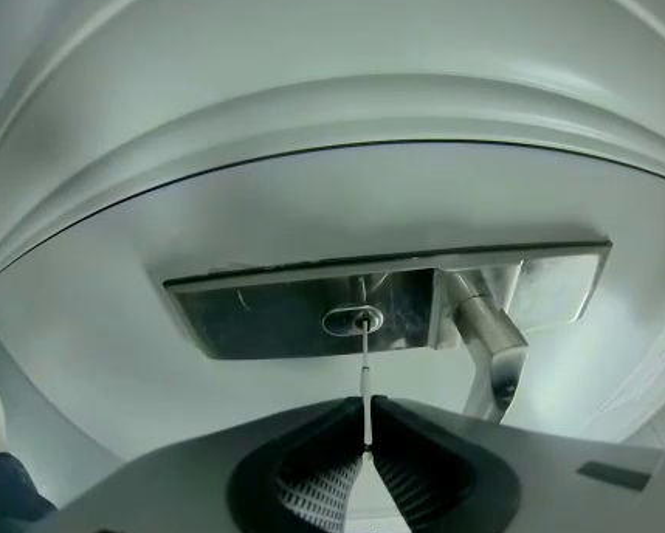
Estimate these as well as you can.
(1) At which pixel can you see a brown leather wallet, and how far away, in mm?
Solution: I can't see the brown leather wallet here.
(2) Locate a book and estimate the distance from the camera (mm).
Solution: I don't see the book anywhere in the frame.
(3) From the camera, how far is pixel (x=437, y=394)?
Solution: The camera is 198 mm from pixel (x=437, y=394).
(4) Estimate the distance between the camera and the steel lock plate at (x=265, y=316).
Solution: Around 142 mm.
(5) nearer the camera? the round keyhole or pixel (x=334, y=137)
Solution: That's pixel (x=334, y=137).
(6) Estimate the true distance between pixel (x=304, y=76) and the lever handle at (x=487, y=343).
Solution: 145 mm
